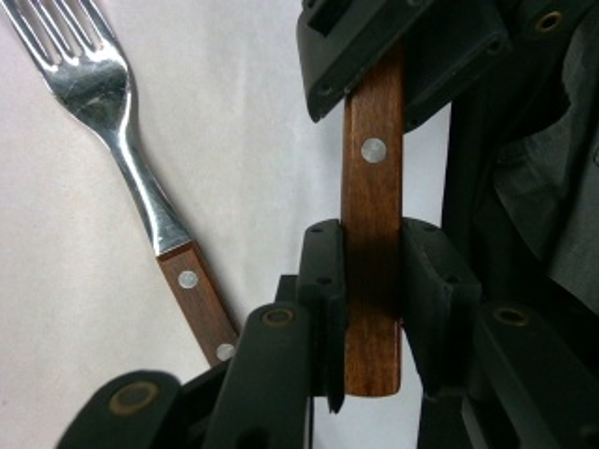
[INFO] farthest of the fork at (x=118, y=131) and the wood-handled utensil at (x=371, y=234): The fork
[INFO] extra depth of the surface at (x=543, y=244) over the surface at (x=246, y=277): 3 inches
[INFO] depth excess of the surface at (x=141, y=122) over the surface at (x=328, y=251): 2 inches
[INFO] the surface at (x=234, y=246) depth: 6 inches
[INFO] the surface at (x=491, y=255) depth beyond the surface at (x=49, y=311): 3 inches
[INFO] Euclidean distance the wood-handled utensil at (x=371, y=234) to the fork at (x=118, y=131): 4 inches
